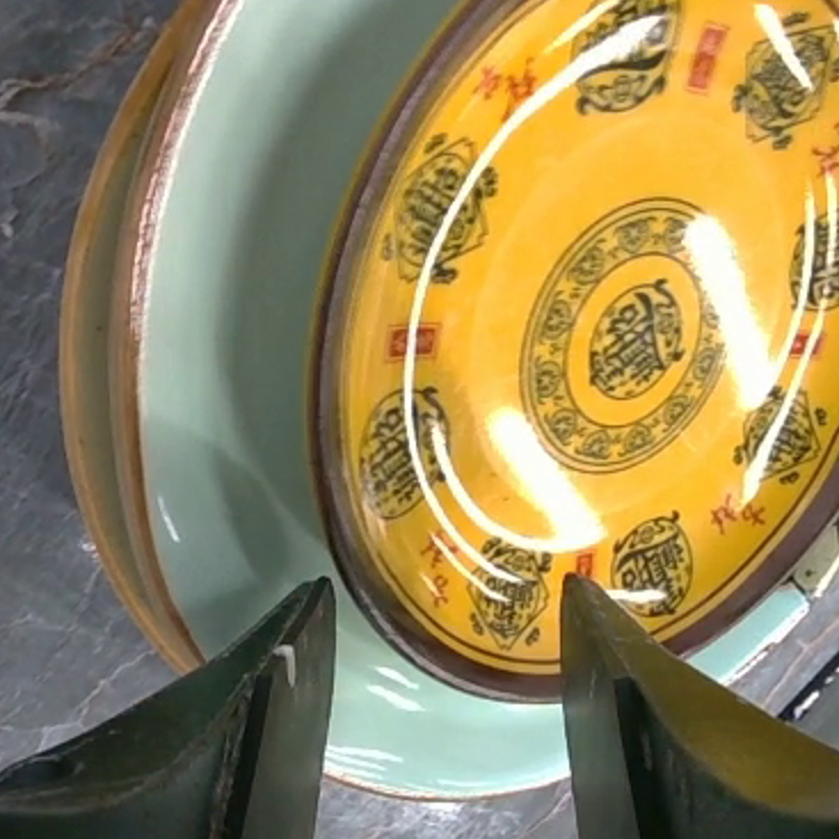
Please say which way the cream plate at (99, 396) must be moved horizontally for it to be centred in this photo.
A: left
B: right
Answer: B
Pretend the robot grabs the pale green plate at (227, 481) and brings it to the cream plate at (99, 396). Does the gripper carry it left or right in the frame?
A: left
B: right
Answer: A
